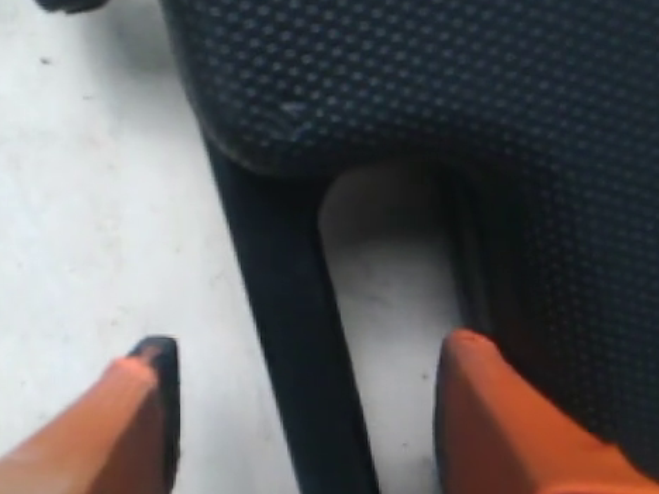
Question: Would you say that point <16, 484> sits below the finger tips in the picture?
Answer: yes

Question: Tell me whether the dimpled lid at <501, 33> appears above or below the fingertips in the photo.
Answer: above

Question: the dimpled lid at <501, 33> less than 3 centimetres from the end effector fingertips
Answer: no

